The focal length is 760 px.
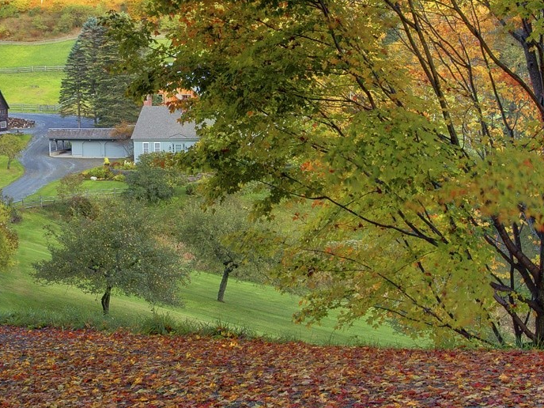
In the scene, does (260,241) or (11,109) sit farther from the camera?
(11,109)

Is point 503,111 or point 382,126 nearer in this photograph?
point 382,126

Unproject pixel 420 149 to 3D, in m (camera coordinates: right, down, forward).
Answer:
(1.46, -0.56, 7.89)

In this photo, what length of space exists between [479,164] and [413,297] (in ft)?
7.39

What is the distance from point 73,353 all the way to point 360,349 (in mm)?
3905

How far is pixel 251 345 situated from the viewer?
35.0 feet

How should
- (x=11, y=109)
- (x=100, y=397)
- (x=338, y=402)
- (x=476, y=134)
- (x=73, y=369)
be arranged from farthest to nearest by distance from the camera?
(x=11, y=109)
(x=476, y=134)
(x=73, y=369)
(x=100, y=397)
(x=338, y=402)

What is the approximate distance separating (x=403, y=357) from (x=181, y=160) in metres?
3.65

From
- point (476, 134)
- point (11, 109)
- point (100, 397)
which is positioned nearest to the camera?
point (100, 397)

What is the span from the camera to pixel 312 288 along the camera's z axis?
11.7 meters

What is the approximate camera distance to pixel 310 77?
8.67 metres

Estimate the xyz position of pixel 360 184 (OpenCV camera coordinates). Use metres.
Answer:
(0.87, -0.21, 7.95)

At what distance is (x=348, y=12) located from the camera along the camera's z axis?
8832 millimetres

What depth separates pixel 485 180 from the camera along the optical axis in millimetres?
7454

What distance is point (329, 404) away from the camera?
640cm

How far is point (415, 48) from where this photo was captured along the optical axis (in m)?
9.46

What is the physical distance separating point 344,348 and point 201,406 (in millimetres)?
3399

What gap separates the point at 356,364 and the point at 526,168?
8.43 ft

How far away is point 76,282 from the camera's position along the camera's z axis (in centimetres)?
2394

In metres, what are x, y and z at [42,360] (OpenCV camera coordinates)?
(-3.08, 2.09, 9.99)

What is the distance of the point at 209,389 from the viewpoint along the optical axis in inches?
292

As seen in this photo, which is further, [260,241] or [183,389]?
[260,241]

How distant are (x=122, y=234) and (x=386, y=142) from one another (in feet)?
52.0
